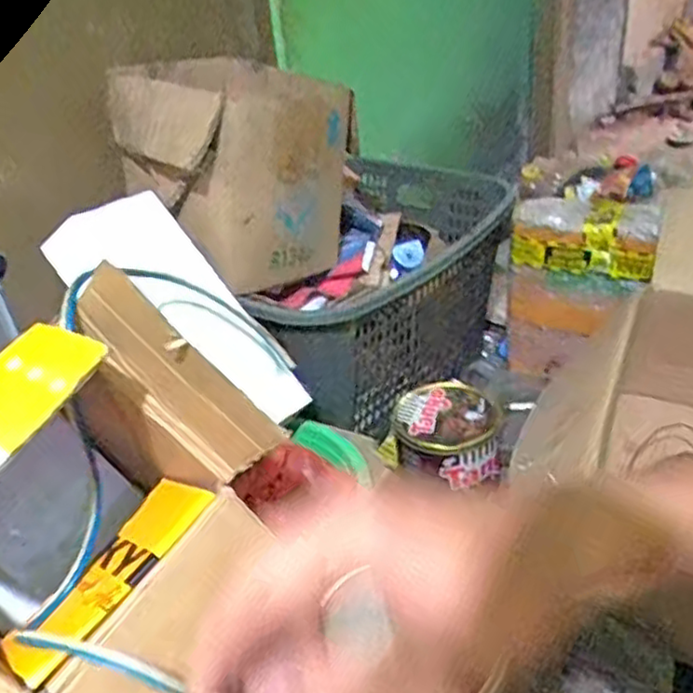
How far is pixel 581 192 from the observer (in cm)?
114.3

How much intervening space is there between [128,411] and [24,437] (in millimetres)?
150

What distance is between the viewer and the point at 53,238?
82.3cm

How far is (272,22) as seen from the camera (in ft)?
4.115

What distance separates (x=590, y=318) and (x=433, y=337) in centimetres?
23.7

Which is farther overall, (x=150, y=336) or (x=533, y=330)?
(x=533, y=330)

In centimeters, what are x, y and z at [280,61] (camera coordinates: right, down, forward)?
(-12.0, -51.8, 128.7)

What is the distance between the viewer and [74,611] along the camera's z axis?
55.0cm

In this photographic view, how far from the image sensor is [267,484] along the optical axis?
781 mm

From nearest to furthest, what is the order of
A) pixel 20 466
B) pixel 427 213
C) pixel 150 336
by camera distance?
pixel 150 336
pixel 20 466
pixel 427 213

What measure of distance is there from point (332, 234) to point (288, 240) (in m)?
0.090

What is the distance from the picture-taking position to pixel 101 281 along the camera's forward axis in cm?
52.3

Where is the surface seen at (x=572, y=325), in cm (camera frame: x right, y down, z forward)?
(34.7, -3.2, 108.6)

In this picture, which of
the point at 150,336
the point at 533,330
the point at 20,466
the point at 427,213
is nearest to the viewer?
the point at 150,336

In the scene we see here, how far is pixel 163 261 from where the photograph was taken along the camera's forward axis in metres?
0.855

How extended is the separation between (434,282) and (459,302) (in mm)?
113

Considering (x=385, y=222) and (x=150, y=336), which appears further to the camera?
(x=385, y=222)

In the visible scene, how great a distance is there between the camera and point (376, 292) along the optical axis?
0.975m

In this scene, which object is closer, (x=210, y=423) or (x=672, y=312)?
(x=210, y=423)

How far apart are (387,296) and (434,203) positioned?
426 mm

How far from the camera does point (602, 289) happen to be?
1.047 metres

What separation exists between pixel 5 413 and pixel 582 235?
82.3 cm

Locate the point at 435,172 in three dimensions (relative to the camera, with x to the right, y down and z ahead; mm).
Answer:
(167, -326, 1325)
